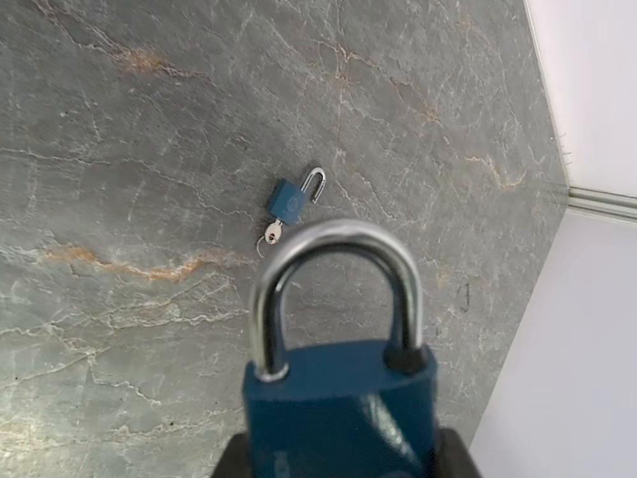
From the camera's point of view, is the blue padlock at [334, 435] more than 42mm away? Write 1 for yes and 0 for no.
1
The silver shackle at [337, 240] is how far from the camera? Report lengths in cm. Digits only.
7.7
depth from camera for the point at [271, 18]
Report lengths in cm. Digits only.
26.8
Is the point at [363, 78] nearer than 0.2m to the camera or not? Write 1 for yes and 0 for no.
0
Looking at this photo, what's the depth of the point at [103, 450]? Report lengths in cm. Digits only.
26.3
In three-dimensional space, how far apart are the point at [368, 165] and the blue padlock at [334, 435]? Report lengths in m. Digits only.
0.303
